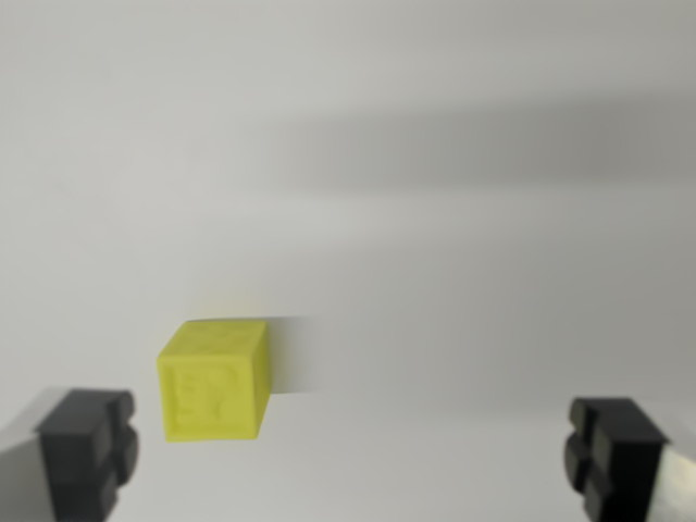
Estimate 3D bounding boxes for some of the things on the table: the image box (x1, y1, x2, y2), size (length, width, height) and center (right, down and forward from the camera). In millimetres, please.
1. yellow cube: [158, 320, 271, 442]; [58, 58, 50]; [-79, 71, 345] mm

